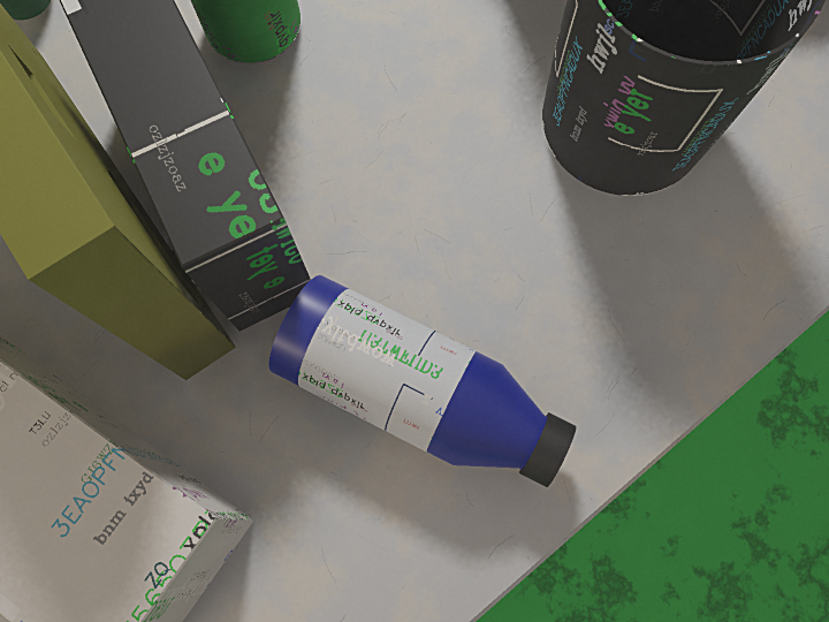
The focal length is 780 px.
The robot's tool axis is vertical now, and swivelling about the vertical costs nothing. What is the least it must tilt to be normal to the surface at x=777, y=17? 89°
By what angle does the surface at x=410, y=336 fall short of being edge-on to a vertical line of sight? 56°
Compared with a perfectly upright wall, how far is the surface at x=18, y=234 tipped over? 90°
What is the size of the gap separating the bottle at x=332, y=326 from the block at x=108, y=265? 3 centimeters
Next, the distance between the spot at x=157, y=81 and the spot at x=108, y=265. 10 centimeters
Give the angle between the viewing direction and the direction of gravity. 16°
